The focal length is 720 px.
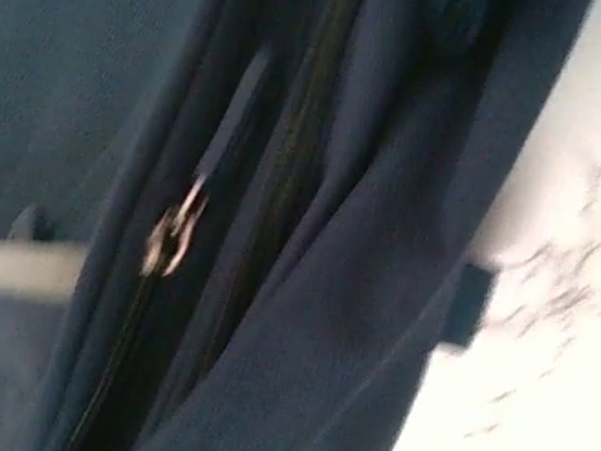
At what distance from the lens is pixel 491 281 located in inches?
8.59

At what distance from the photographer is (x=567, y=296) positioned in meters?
0.20

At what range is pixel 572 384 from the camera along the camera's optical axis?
0.21 meters

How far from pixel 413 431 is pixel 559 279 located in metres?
0.08

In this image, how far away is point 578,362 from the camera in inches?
8.05

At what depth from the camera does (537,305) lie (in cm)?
20.9

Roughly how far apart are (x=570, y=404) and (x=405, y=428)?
66 millimetres

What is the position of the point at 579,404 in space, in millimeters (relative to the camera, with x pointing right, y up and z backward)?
(83, -53, -206)

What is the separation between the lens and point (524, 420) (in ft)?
0.72

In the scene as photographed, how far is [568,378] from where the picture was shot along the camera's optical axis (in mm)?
207

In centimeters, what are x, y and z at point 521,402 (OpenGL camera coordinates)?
(6.9, -5.6, -22.0)

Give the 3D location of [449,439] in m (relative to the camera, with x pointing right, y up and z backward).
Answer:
(0.052, -0.074, -0.242)

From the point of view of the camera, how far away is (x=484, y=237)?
217 millimetres

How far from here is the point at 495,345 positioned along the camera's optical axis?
222 mm
